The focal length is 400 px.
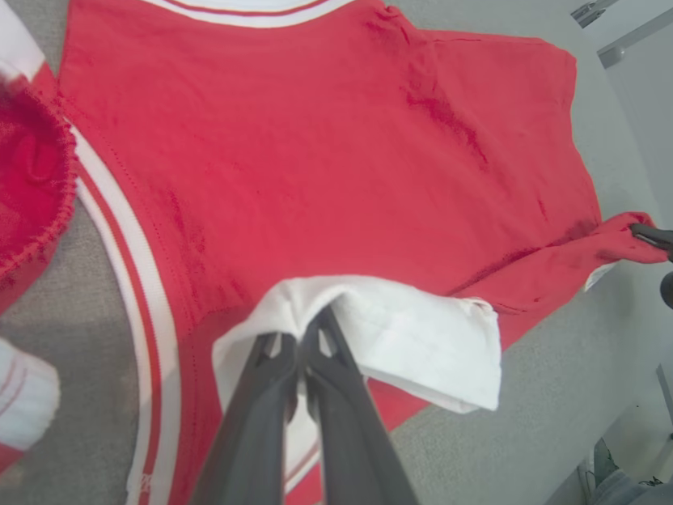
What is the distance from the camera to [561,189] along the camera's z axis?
0.35 meters

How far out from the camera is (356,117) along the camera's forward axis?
0.24 metres

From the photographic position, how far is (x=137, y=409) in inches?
5.53

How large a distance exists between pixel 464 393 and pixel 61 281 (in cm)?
14.6

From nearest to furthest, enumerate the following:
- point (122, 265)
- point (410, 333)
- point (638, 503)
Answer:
point (410, 333) < point (122, 265) < point (638, 503)

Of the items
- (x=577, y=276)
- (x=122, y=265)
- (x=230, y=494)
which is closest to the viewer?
(x=230, y=494)

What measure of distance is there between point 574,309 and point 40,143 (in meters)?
0.39

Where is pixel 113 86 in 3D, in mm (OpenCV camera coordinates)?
(-91, -68, 155)

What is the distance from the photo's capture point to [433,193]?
9.93 inches

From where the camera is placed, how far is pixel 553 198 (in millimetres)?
339

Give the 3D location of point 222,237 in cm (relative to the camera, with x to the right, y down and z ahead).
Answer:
(-5.0, -0.6, 17.1)

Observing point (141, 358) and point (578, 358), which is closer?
point (141, 358)

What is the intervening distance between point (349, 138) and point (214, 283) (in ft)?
0.39

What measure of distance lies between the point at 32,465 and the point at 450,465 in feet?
0.69

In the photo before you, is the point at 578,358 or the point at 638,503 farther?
the point at 638,503

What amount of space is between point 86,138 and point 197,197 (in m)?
0.05

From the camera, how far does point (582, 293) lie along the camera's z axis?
371 millimetres

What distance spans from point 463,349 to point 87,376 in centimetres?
13.1

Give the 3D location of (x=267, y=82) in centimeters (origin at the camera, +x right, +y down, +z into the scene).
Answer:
(-3.7, -9.0, 20.8)

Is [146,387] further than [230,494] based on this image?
Yes

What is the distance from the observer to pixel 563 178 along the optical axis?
0.36 metres

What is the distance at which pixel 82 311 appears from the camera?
0.446 ft

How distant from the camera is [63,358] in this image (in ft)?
0.42
